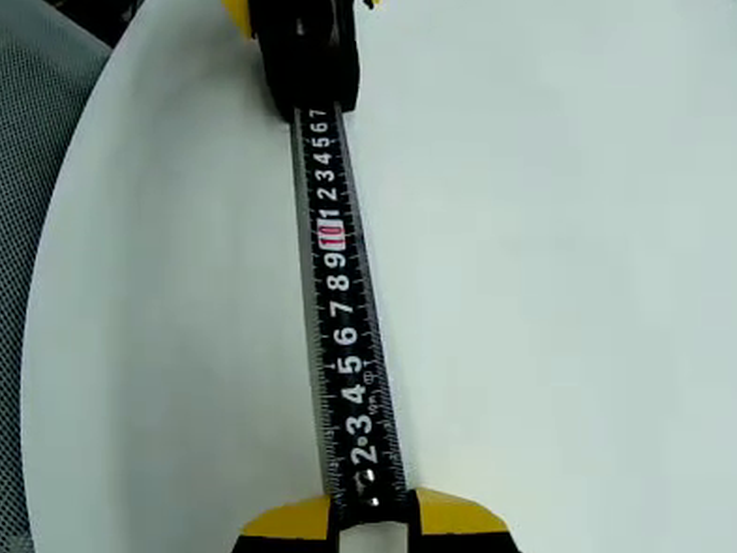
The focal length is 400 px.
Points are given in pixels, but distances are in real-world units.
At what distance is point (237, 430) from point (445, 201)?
0.12m

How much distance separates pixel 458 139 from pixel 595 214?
7.2cm

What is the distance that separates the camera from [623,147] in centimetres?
17.4

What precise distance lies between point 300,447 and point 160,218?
0.12 metres

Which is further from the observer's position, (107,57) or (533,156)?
(107,57)

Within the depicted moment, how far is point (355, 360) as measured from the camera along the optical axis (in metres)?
0.13

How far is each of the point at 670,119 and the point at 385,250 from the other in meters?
0.21

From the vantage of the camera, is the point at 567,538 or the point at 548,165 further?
the point at 548,165

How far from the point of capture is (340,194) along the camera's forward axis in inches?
6.20

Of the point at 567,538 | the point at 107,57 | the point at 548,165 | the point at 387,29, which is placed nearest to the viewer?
the point at 567,538

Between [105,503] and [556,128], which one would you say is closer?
[105,503]

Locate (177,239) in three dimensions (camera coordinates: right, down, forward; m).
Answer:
(-0.086, -0.018, 0.164)

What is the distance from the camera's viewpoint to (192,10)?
0.854 ft

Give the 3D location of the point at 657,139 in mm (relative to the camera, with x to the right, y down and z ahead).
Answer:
(167, -85, 177)

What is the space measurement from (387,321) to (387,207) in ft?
0.16

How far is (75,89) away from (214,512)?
1.075 ft

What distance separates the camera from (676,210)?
15.8 cm

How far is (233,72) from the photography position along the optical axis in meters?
0.21

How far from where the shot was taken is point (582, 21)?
8.98 inches

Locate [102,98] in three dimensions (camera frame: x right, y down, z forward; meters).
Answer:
(-0.194, -0.136, 0.221)

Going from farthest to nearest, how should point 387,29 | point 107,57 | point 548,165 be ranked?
point 107,57, point 387,29, point 548,165

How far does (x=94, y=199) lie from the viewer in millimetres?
180

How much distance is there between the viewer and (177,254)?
16.1 centimetres
